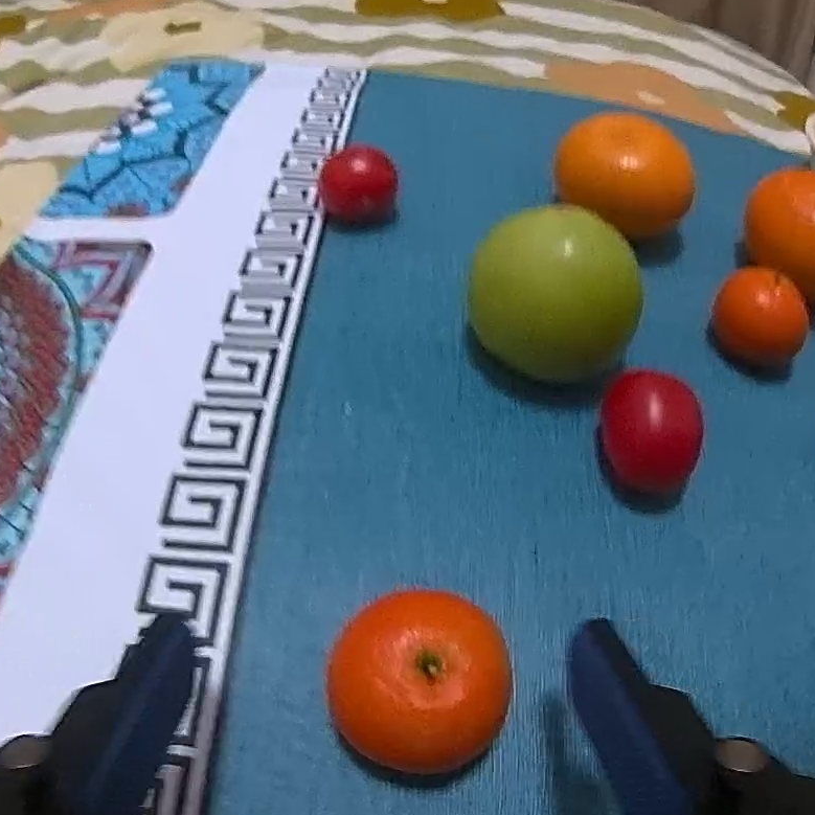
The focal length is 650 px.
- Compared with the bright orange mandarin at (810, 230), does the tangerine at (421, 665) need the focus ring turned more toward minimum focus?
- yes
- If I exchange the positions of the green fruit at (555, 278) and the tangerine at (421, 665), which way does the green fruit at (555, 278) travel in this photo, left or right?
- left
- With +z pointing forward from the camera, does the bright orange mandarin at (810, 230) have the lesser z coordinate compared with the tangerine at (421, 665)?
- no
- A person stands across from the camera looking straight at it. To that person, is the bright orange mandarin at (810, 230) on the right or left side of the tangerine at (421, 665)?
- left
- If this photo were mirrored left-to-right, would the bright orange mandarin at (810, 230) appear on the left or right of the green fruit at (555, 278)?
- left
